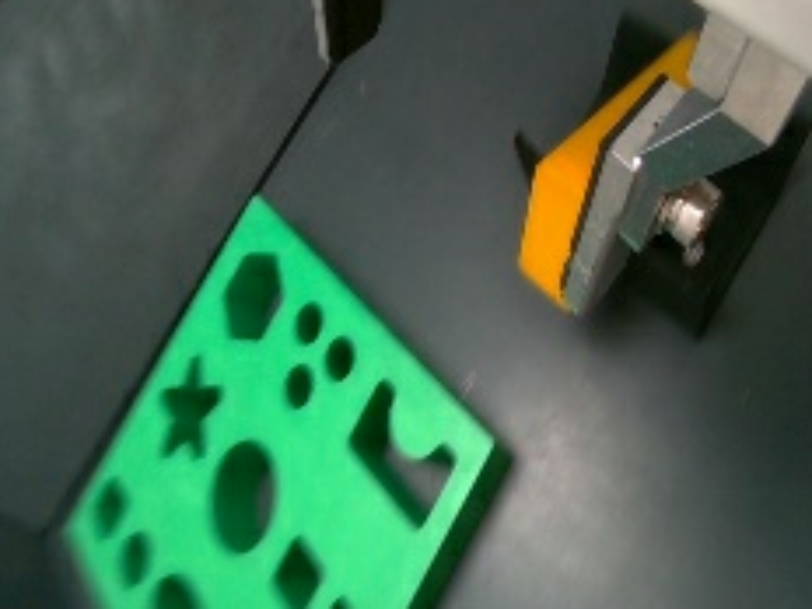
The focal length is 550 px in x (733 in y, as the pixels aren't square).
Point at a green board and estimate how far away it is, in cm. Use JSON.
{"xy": [285, 502], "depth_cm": 33.9}
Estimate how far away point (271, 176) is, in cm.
48.0
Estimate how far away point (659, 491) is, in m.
0.309
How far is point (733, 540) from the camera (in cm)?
29.0
